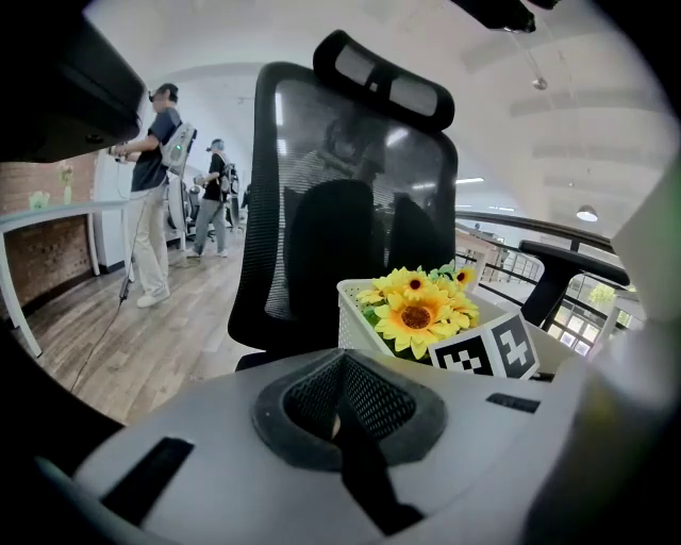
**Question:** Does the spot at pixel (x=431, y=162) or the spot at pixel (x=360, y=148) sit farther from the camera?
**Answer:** The spot at pixel (x=431, y=162) is the more distant one.

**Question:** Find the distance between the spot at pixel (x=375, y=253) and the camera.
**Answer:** Roughly 279 millimetres.

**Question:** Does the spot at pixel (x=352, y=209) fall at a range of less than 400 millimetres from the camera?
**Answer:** yes

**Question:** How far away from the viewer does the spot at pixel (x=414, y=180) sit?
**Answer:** The depth is 286 millimetres.

